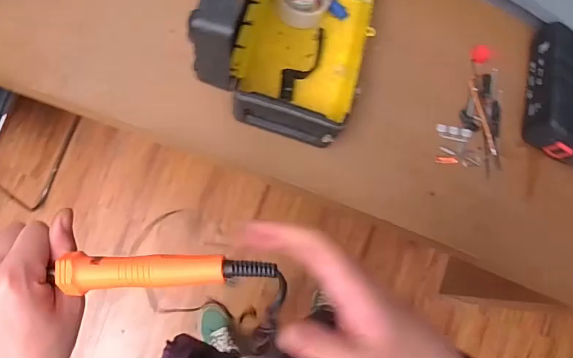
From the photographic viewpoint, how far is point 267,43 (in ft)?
2.475

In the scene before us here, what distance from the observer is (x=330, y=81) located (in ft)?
2.547

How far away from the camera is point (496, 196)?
0.796 metres

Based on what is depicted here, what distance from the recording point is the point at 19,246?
0.246m

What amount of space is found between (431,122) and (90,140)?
1.156 metres

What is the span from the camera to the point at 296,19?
2.483ft

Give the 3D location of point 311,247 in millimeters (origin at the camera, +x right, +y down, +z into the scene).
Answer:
(17, 45, 292)

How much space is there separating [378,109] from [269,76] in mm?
208

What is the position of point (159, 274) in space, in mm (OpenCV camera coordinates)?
(-71, 54, 242)

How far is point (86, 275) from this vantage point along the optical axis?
0.242m

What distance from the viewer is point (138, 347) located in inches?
51.70

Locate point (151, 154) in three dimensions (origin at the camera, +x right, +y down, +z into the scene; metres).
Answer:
(-0.463, -0.085, 1.488)

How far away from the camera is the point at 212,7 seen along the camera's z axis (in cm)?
46.6

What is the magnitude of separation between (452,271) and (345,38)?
1.098 meters

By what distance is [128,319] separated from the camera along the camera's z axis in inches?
53.67
